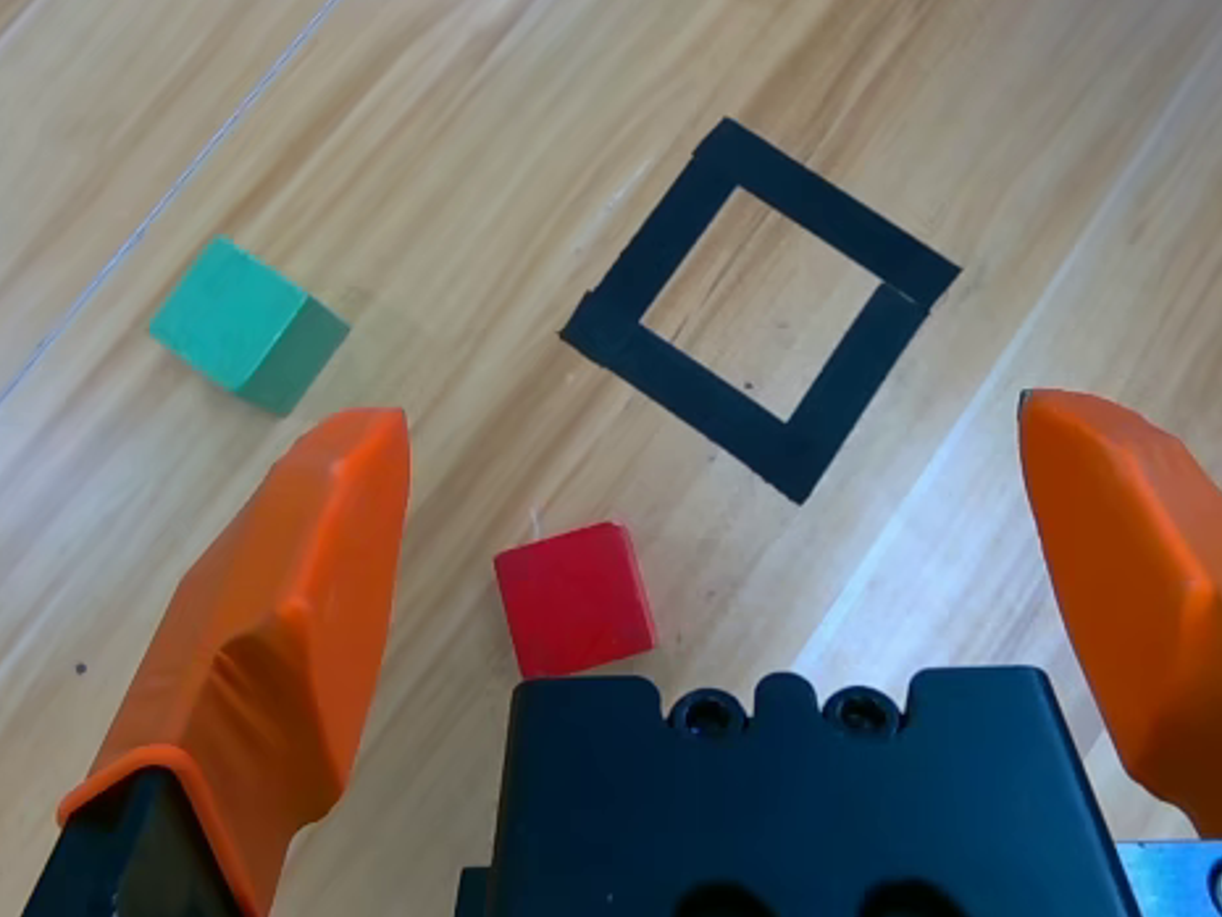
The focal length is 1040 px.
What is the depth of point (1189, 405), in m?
0.35
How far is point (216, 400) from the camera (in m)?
0.37
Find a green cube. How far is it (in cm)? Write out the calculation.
Location: (237, 319)
Endpoints: (182, 282), (315, 376)
Size in the image = √((315 − 182)² + (376 − 282)²) = 163 px
Real size ≈ 5.3 cm
Distance = focal length × real size ÷ size in the image = 1040 × 5.3 ÷ 163 = 33.8 cm
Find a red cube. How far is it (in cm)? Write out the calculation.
Location: (576, 605)
Endpoints: (508, 620), (640, 583)
Size in the image = √((640 − 508)² + (620 − 583)²) = 137 px
Real size ≈ 4.0 cm
Distance = focal length × real size ÷ size in the image = 1040 × 4.0 ÷ 137 = 30.4 cm
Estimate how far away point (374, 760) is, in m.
0.34
